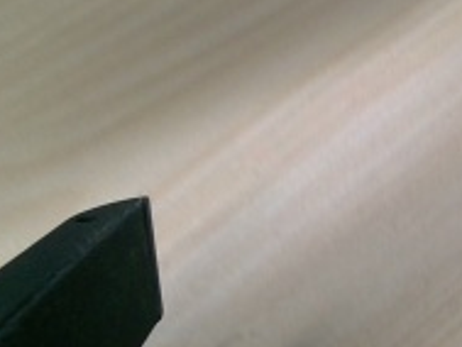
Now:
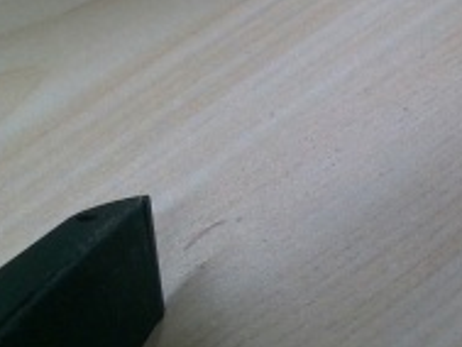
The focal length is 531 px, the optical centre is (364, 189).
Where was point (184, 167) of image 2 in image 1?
[204, 285]
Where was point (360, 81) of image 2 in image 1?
[354, 199]
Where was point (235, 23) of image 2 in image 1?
[244, 144]
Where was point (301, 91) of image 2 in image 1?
[303, 210]
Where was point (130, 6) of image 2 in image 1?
[151, 129]
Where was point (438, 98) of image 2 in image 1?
[423, 214]
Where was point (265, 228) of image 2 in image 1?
[275, 341]
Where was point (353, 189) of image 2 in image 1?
[350, 303]
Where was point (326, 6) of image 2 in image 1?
[323, 125]
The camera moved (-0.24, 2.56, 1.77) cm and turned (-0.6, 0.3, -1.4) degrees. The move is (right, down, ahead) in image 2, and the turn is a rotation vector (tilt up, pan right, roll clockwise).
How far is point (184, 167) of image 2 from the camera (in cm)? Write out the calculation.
Same point in image 1: (204, 285)
Lens distortion: small
With the camera's turn undone = (204, 285) rotated by (0.6, -0.3, 1.4) degrees = (199, 275)
Shift in y = 275 - 167 = 108 px
Pixels from centre = 275 - 189 = 86 px
Depth = (focal length * move down - pixels from centre * move ahead) / shift = (531 * 2.56 - 86 * 1.77) / 108 = (1359.36 - 152.22) / 108 = 1207.14 / 108 = 11.2 cm
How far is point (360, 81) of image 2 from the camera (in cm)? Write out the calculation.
Same point in image 1: (354, 199)
Lens distortion: small
With the camera's turn undone = (354, 199) rotated by (0.6, -0.3, 1.4) degrees = (351, 193)
Shift in y = 193 - 81 = 112 px
Pixels from centre = 193 - 189 = 4 px
Depth = (focal length * move down - pixels from centre * move ahead) / shift = (531 * 2.56 - 4 * 1.77) / 112 = (1359.36 - 7.08) / 112 = 1352.28 / 112 = 12.1 cm
